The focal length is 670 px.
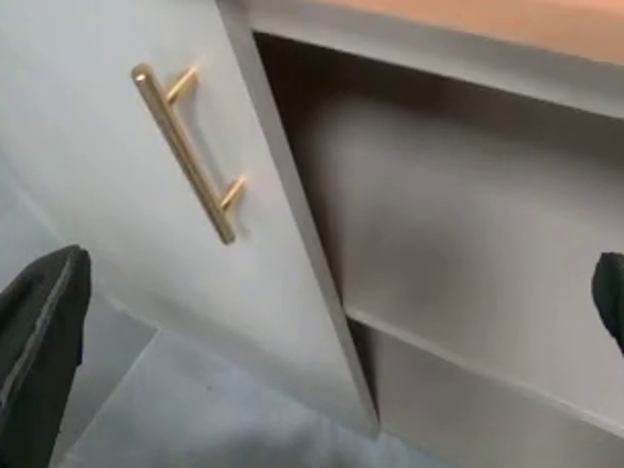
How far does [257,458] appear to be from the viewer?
3.045ft

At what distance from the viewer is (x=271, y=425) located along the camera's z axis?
0.95 m

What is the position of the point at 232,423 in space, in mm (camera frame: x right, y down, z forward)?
(-115, 278, 966)

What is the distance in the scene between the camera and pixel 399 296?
601mm

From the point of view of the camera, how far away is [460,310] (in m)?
0.57

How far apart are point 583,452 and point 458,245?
12.41 inches

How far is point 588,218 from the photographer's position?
23.37 inches

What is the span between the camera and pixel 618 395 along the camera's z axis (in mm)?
512

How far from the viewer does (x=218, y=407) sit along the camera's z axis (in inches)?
38.76

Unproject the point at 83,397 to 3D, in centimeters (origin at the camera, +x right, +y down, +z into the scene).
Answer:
(-34.3, 24.5, 98.8)

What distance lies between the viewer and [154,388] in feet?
3.36

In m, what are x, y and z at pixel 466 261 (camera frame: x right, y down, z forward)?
(0.137, 0.025, 0.601)

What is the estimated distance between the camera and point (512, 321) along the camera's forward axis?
0.56m
